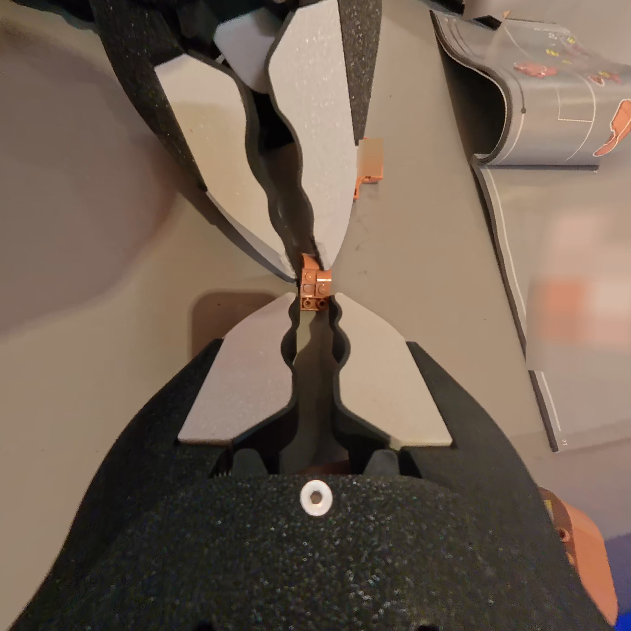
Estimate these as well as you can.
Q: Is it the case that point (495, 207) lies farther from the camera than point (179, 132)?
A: yep
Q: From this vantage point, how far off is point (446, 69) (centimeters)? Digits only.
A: 21.0
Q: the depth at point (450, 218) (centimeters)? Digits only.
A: 17.8
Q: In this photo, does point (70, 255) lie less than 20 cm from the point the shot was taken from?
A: yep
